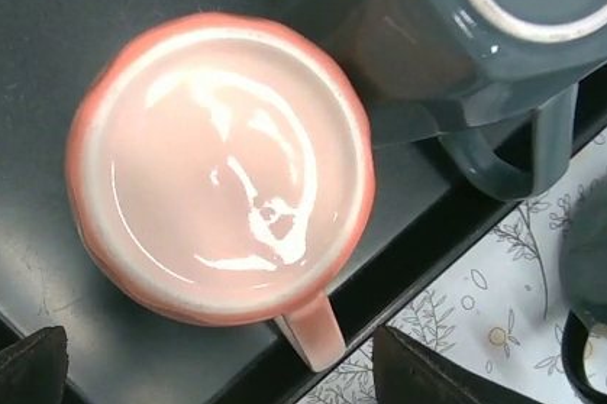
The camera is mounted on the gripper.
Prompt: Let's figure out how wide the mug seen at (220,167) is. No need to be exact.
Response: 3 inches

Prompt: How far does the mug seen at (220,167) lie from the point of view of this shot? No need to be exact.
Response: 6 inches

